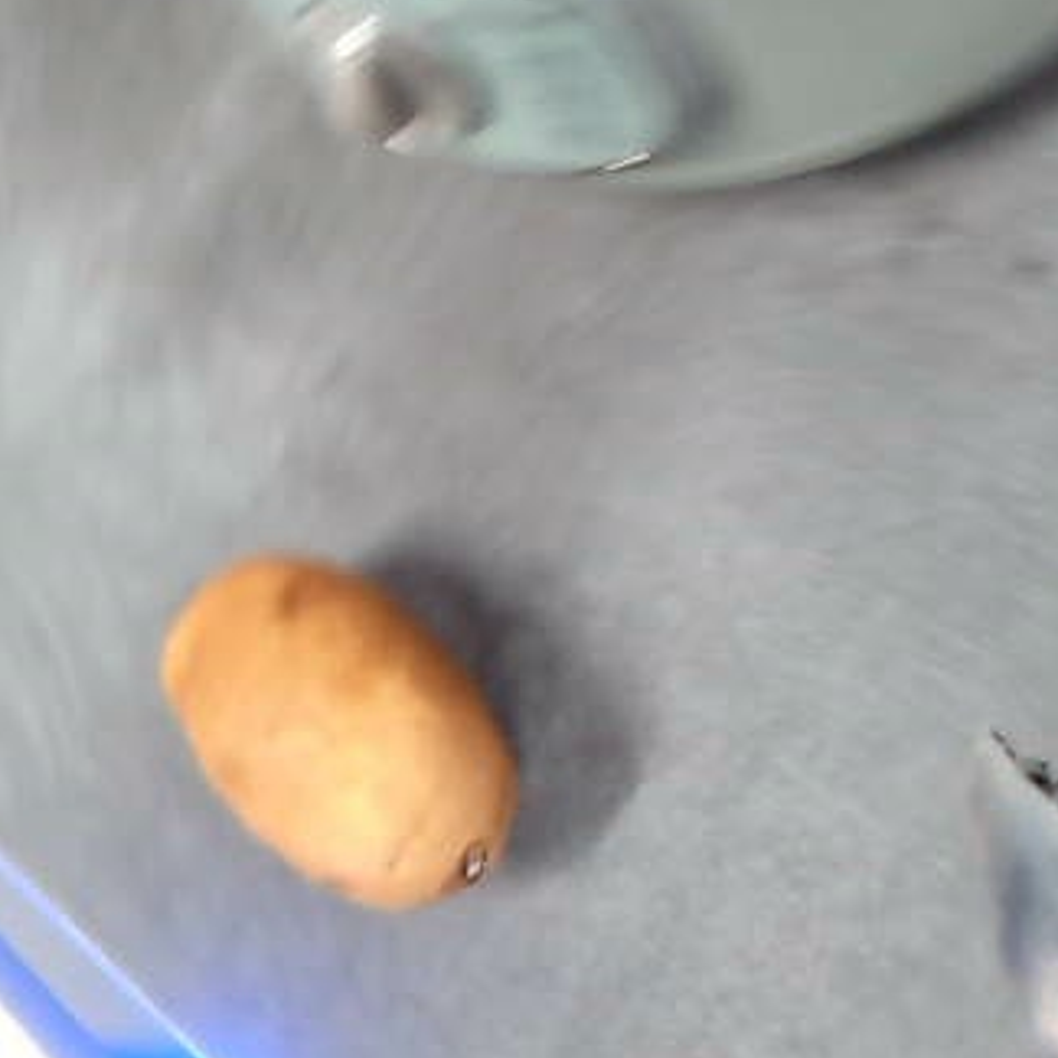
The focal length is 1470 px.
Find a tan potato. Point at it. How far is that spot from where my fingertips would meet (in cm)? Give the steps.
Where the fingertips would meet: at (491, 775), depth ≈ 13.4 cm
Tan potato: at (347, 739), depth ≈ 30.9 cm
Forward = object depth − fingertip depth = 30.9 − 13.4 = 17.5 cm
Right of the fingertips ≈ -3.0 cm
Down from the fingertips ≈ 2.6 cm
Total distance = √(forward² + right² + down²) = √(17.5² + (-3.0)² + 2.6²) = 17.9 cm
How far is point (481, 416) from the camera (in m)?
0.37
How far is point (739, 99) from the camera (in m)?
0.30
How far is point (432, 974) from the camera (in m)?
0.34
